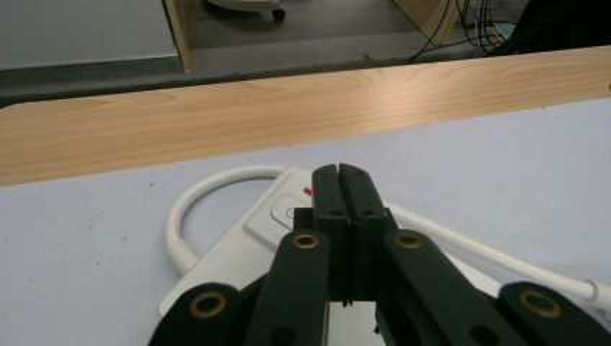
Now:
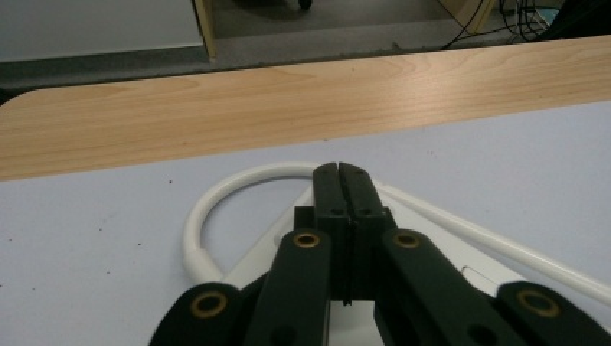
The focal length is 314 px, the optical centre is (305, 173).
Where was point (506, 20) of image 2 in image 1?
[467, 34]
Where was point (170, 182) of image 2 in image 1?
[151, 185]
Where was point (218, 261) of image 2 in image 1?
[195, 249]
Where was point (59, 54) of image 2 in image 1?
[26, 64]
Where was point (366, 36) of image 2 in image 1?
[338, 48]
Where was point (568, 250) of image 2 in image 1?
[487, 231]
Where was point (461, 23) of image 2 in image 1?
[427, 36]
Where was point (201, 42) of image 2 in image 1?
[175, 53]
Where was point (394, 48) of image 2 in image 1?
[365, 59]
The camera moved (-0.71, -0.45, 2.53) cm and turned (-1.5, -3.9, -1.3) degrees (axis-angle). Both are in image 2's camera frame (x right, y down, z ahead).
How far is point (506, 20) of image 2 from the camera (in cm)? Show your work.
In image 1: (467, 34)
Lens distortion: small
With the camera's turn undone = (467, 34) rotated by (1.5, 3.9, 1.3) degrees = (501, 22)
Disparity in x = 501 - 506 = -5 px, too small to triangulate
Depth by eye ~ 146.6 cm
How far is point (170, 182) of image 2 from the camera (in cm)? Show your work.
In image 1: (151, 185)
Lens distortion: small
With the camera's turn undone = (151, 185) rotated by (1.5, 3.9, 1.3) degrees = (177, 173)
Disparity in y = 173 - 182 = -9 px, too small to triangulate
Depth by eye ~ 15.3 cm
